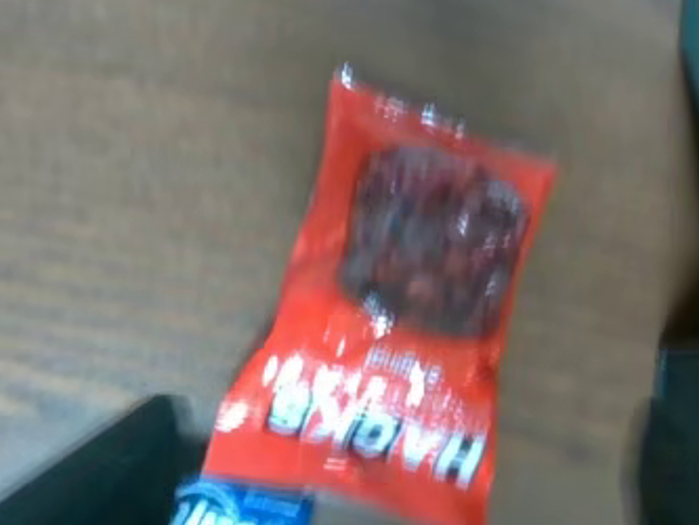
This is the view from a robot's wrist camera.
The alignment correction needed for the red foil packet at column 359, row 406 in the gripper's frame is 0.017 meters to the left and 0.122 meters down.
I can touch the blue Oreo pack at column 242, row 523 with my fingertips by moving 0.060 meters to the left, 0.149 meters down and 0.100 meters forward.
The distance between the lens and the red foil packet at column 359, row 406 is 0.268 meters.
